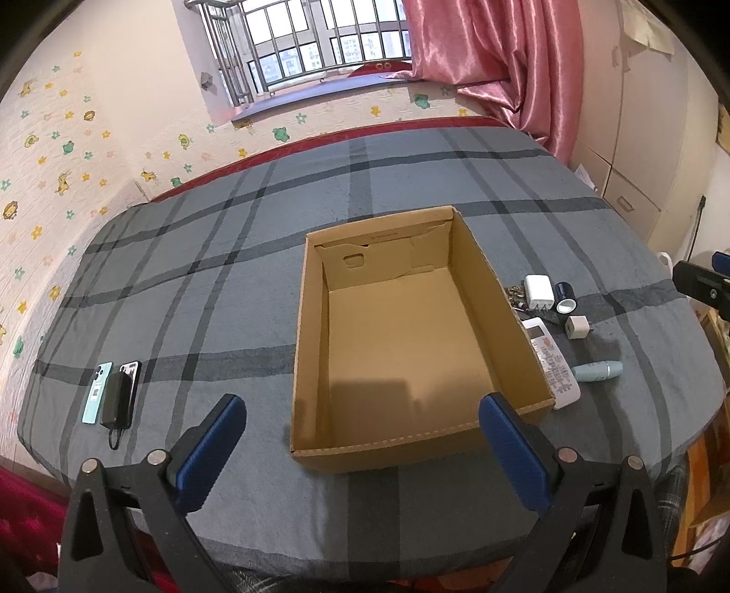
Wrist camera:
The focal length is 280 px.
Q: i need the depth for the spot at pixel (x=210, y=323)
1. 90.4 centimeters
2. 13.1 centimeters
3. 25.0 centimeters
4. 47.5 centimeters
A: 4
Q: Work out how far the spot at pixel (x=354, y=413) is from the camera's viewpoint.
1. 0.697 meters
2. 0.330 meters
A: 2
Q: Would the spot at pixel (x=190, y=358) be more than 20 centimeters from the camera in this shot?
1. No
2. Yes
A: 2
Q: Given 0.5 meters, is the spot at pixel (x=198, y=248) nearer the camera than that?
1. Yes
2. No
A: 2
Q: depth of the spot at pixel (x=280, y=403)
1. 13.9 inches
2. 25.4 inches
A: 1
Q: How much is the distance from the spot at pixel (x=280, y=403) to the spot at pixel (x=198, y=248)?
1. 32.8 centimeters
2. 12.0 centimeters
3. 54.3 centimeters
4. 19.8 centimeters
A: 3
